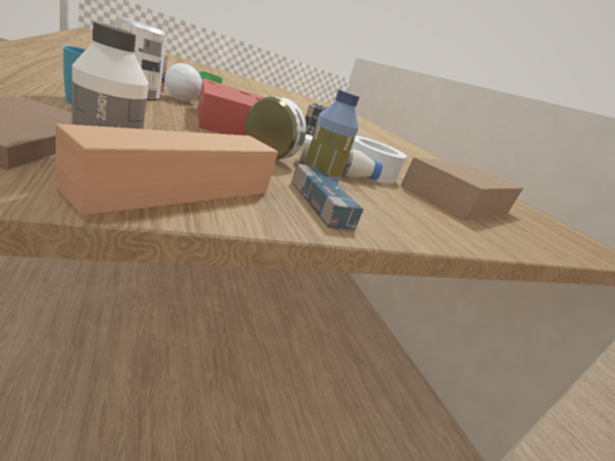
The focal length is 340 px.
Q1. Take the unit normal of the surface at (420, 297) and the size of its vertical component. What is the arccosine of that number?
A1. approximately 90 deg

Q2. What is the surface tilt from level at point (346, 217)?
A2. approximately 90 deg

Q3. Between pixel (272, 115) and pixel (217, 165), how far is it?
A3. approximately 18.8 centimetres

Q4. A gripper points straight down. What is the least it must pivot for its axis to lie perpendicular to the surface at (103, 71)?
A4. approximately 58 deg

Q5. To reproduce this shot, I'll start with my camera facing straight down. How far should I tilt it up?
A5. approximately 65 deg

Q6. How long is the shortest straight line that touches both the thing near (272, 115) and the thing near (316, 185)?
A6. approximately 4.9 centimetres

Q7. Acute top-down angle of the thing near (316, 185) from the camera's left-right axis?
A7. approximately 68 deg

